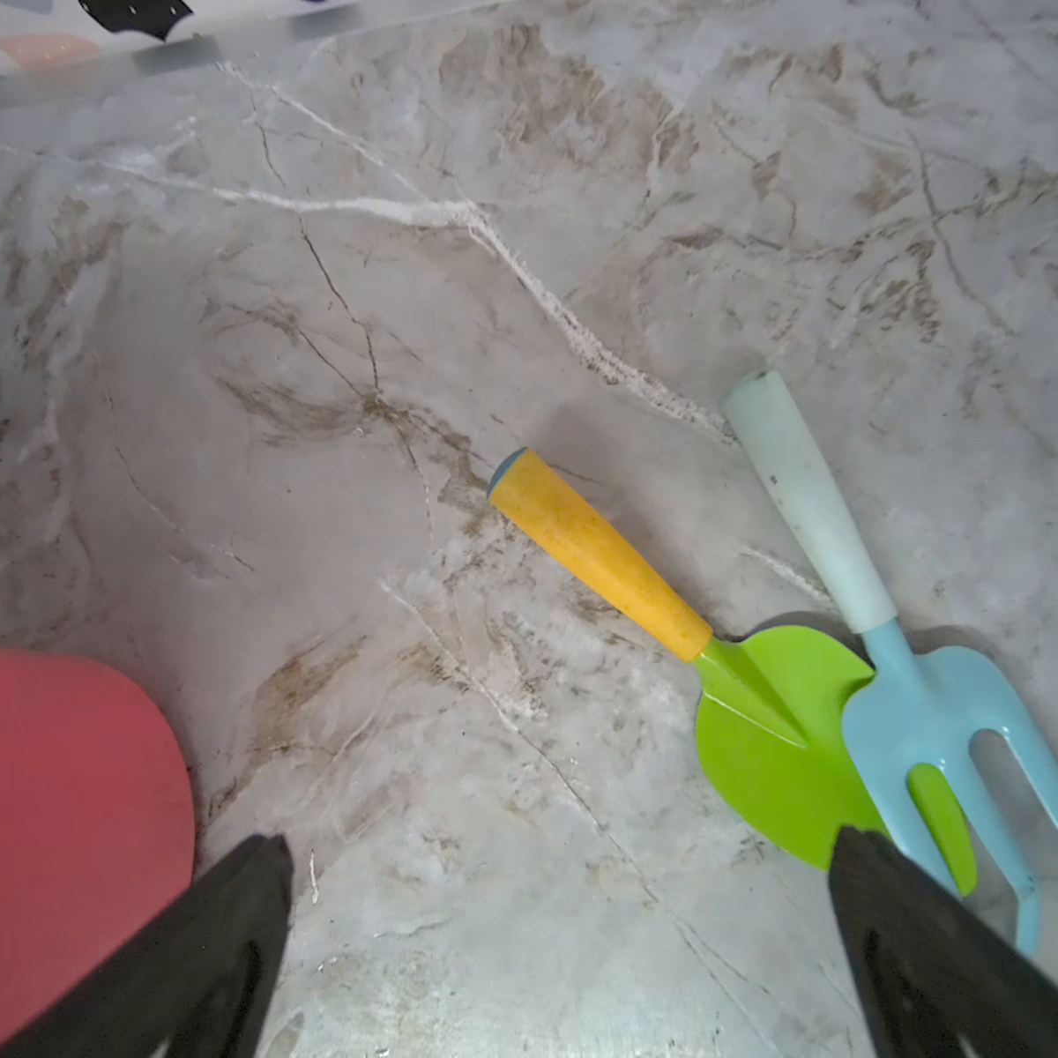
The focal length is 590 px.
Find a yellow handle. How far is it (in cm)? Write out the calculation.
Position in the image: (534, 497)
Opposite edges: (501, 467), (703, 649)
Apparent span = √((703 − 501)² + (649 − 467)²) = 272 px
Actual span ≈ 10.0 cm
Depth = focal length × actual span ÷ apparent span = 590 × 10.0 ÷ 272 = 21.7 cm
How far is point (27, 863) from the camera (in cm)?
18.0
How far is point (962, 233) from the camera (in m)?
0.251
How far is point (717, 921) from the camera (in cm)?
22.4
